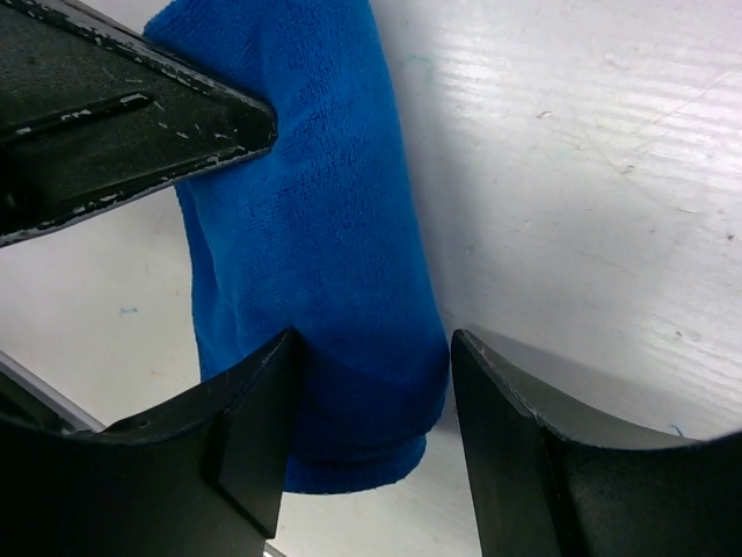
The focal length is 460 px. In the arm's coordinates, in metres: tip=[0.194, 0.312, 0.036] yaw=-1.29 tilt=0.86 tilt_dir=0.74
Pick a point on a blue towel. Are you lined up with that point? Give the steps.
Blue towel: at (305, 243)
Going straight down, the gripper lands at: (376, 340)
Gap right in the picture ~ -0.010 m
Gap up in the picture ~ 0.032 m
Picture right, in the arm's axes = (cos(yaw), sin(yaw)) = (cos(-1.29), sin(-1.29)) = (0.277, -0.961)
Picture up, in the arm's axes = (-sin(yaw), cos(yaw)) = (0.961, 0.277)
Move = gap right * picture right + gap up * picture up = -0.010 * (0.277, -0.961) + 0.032 * (0.961, 0.277) = (0.028, 0.018) m
Target = tip + move = (0.194, 0.312) + (0.028, 0.018) = (0.222, 0.330) m
Length of the move = sqrt(0.028**2 + 0.018**2) = 0.033 m
Lined up (within 0.02 m)? 0.033 >= 0.02, so no
